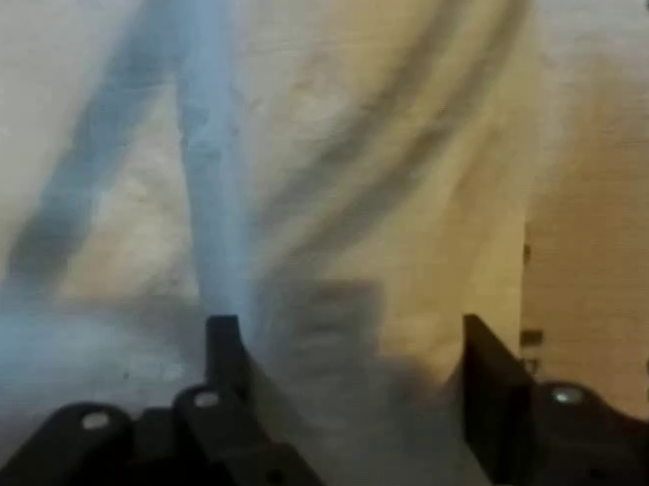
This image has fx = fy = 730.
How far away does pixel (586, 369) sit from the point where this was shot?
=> 182 millimeters
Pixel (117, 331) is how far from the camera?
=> 172 millimeters
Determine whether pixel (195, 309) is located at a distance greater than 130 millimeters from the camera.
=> yes
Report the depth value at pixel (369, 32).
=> 159 millimeters
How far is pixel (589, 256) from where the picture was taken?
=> 182 millimeters
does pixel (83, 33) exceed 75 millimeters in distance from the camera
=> yes
